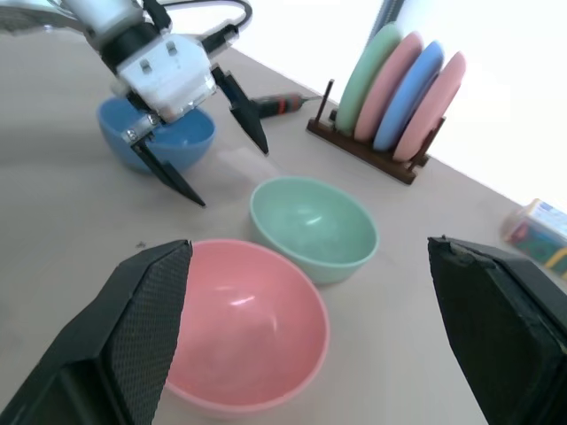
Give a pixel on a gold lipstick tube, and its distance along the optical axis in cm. I don't see a gold lipstick tube.
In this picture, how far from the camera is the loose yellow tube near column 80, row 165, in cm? I can't find the loose yellow tube in this picture.
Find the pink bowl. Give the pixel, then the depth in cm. column 240, row 328, 28.0cm
